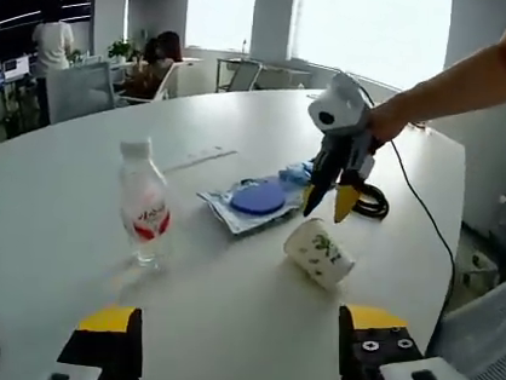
- Versus the blue disc, is the paper cup closer or farther in camera depth?
- Closer
- Is the width of the paper cup larger than 5 inches?
- Nope
